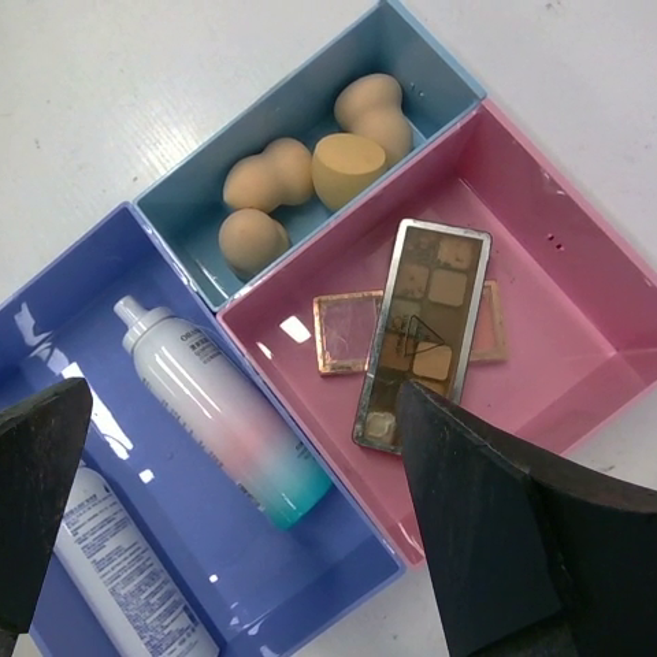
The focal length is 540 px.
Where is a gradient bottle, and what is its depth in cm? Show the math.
Location: (216, 404)
Opposite edges: (120, 301), (312, 506)
Apparent span = √((312 − 120)² + (506 − 301)²) = 281 px
Actual span ≈ 15.5 cm
Depth = focal length × actual span / apparent span = 540 × 15.5 / 281 = 29.8 cm
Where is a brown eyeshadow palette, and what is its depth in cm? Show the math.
Location: (423, 336)
Opposite edges: (376, 329), (470, 349)
Apparent span = √((470 − 376)² + (349 − 329)²) = 96 px
Actual span ≈ 5.1 cm
Depth = focal length × actual span / apparent span = 540 × 5.1 / 96 = 28.7 cm
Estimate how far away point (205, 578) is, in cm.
31.8
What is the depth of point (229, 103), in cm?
35.0
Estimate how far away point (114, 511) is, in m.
0.30
